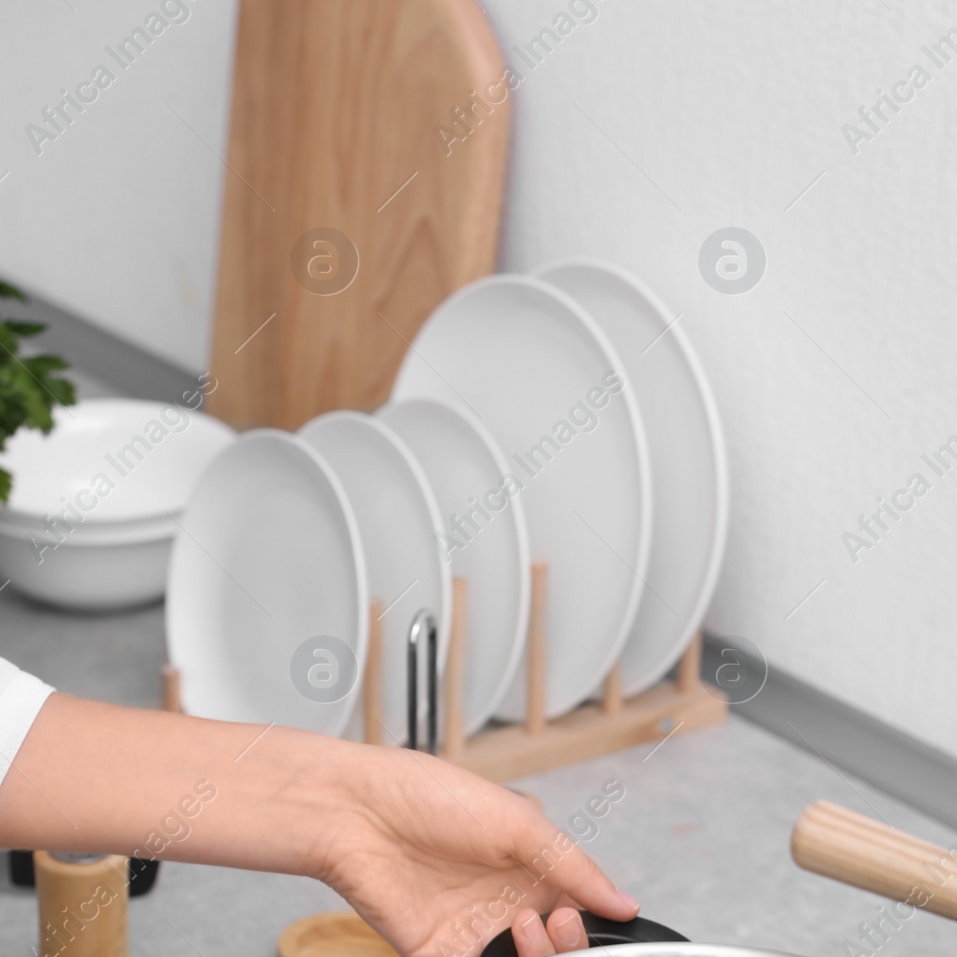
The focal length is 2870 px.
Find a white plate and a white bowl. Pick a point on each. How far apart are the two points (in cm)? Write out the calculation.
White plate: at (550, 459), depth ≈ 161.2 cm
White bowl: at (99, 500), depth ≈ 179.1 cm
Difference in the image plane ≈ 28.0 cm
Depth difference = 179.1 - 161.2 = 17.9 cm
Straight-line distance = √(difference in the image plane² + depth difference²) = √(28.0² + 17.9²) = 33.2 cm
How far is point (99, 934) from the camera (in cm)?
129.8
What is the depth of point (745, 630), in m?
1.66
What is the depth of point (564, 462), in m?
1.60
